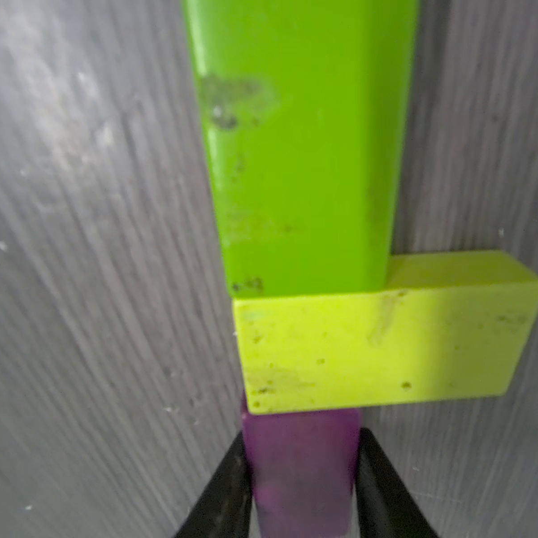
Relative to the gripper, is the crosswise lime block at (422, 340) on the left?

no

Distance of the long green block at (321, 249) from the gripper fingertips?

approx 70 millimetres

